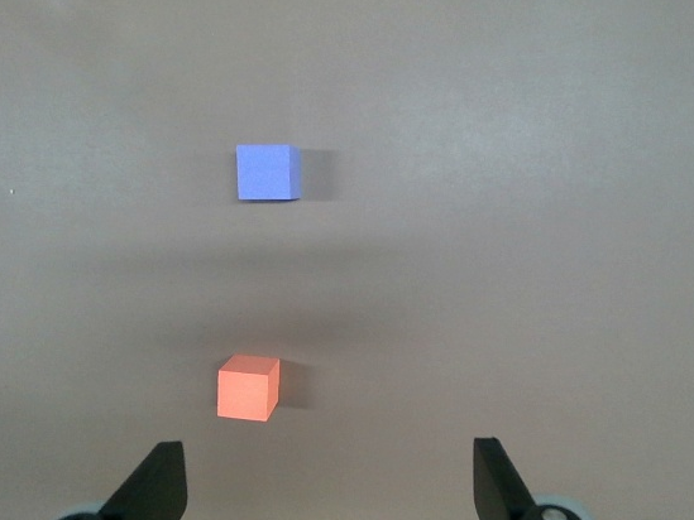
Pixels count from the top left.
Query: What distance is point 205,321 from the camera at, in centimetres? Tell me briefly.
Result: Seen from the camera, point 205,321 lies at a depth of 64.6 centimetres.
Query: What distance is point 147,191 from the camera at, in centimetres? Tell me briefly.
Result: Seen from the camera, point 147,191 lies at a depth of 62.6 centimetres.
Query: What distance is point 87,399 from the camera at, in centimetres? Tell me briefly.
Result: Seen from the camera, point 87,399 lies at a depth of 68.5 centimetres.
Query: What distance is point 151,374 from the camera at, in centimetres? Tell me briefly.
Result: Seen from the camera, point 151,374 lies at a depth of 66.7 centimetres.
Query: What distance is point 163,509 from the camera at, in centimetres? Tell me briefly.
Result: Seen from the camera, point 163,509 lies at a depth of 13.6 centimetres.
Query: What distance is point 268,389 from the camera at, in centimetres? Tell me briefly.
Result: Seen from the camera, point 268,389 lies at a depth of 59.3 centimetres.
